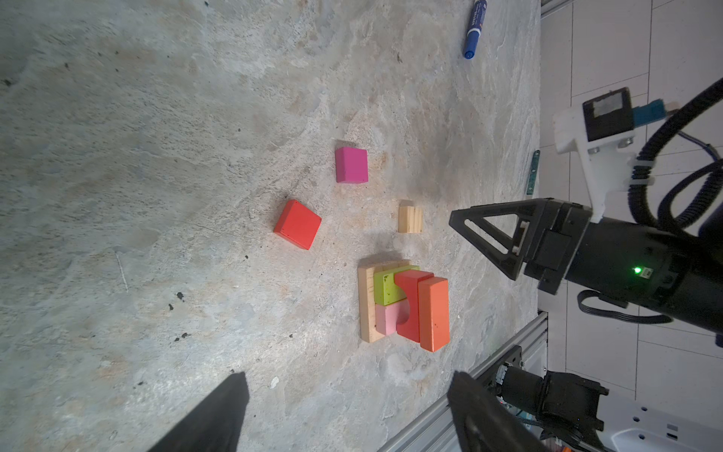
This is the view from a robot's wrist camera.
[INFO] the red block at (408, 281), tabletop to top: 5.8 centimetres
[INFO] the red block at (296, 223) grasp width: 3.3 centimetres
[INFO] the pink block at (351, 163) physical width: 3.2 centimetres
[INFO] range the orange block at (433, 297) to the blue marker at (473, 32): 39.0 centimetres
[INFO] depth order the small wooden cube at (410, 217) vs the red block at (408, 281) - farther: the small wooden cube
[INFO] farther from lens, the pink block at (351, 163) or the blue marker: the blue marker
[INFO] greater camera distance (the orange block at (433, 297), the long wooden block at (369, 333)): the long wooden block
